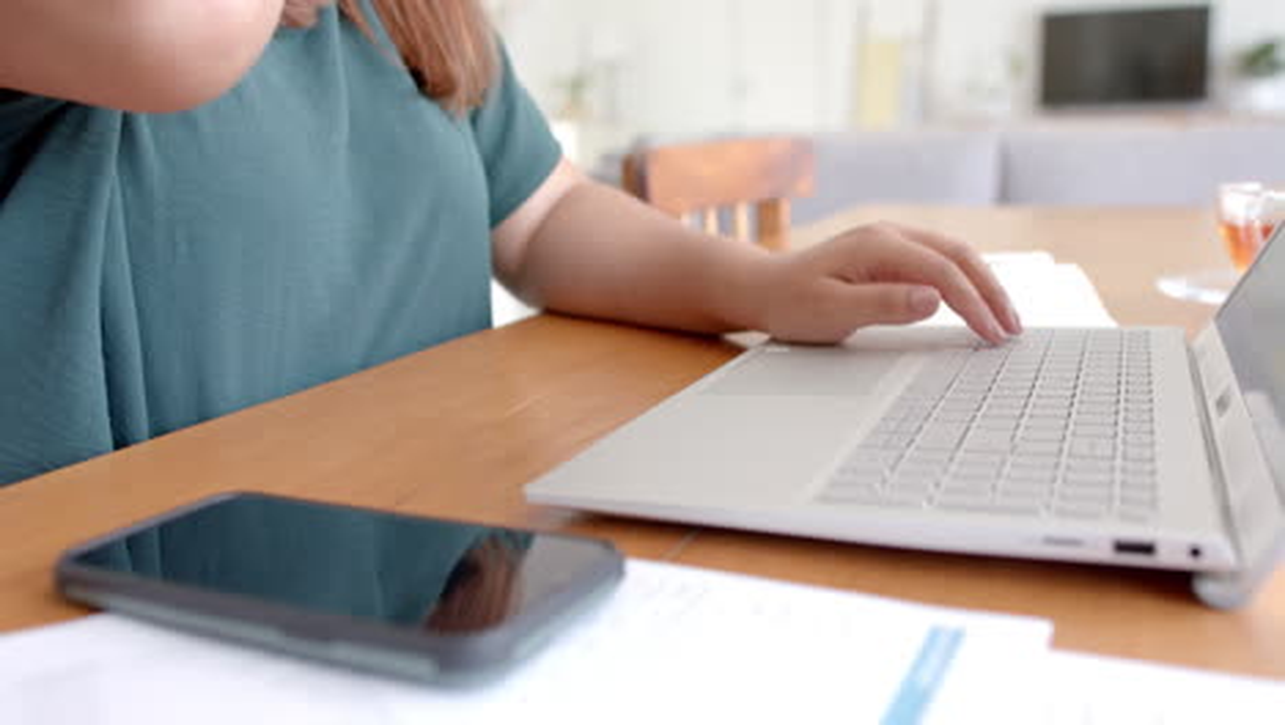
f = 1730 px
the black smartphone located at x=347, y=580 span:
6.1 inches
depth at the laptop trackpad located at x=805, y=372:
27.3 inches
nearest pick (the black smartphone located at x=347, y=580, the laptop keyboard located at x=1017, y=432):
The black smartphone
